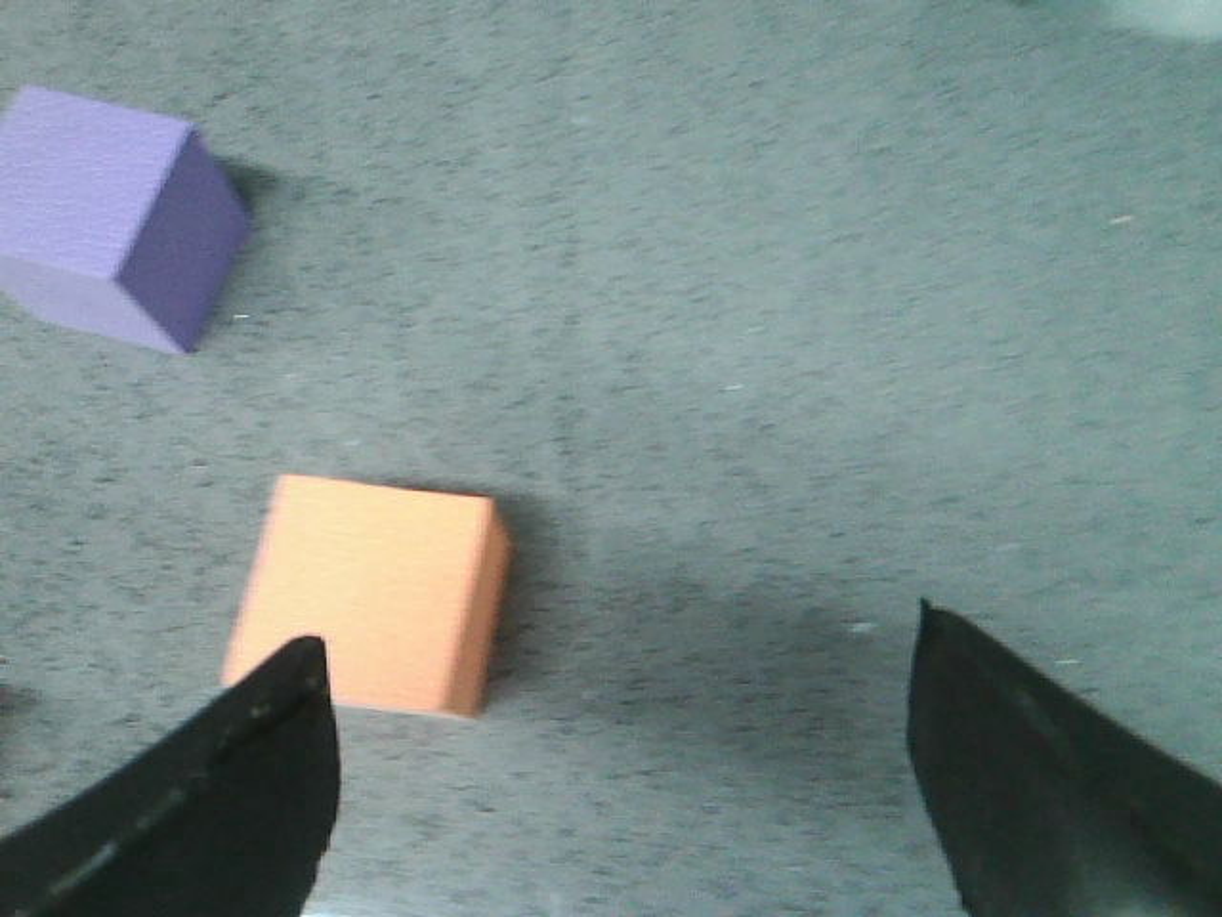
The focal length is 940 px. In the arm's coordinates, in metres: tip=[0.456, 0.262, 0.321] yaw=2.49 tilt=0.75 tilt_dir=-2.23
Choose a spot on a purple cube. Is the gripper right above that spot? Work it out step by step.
Purple cube: pixel (125, 228)
Going straight down, the gripper lands at: (626, 773)
Error right in the image ~ -0.153 m
Error up in the image ~ 0.160 m
Image right, in the arm's axes = (cos(yaw), sin(yaw)) = (cos(2.49), sin(2.49)) = (-0.795, 0.606)
Image up, in the arm's axes = (-sin(yaw), cos(yaw)) = (-0.606, -0.795)
Move = error right * image right + error up * image up = -0.153 * (-0.795, 0.606) + 0.160 * (-0.606, -0.795) = (0.025, -0.220) m
New position = tip + move = (0.456, 0.262) + (0.025, -0.220) = (0.481, 0.042) m
Distance to move = sqrt(0.025**2 + (-0.220)**2) = 0.221 m
Lined up (within 0.02 m)? 0.221 >= 0.02, so no
